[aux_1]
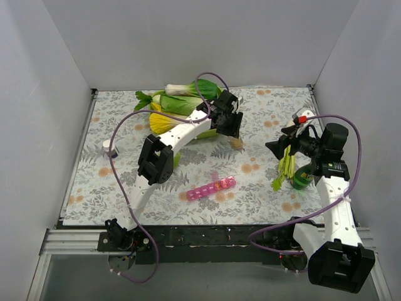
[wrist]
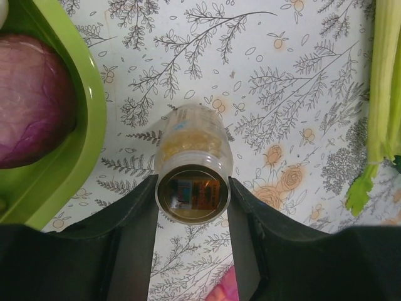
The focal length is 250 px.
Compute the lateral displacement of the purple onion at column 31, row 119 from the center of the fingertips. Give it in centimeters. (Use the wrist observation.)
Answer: left: 7.8 centimetres
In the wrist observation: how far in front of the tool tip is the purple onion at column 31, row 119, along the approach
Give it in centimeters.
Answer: 0.6 centimetres
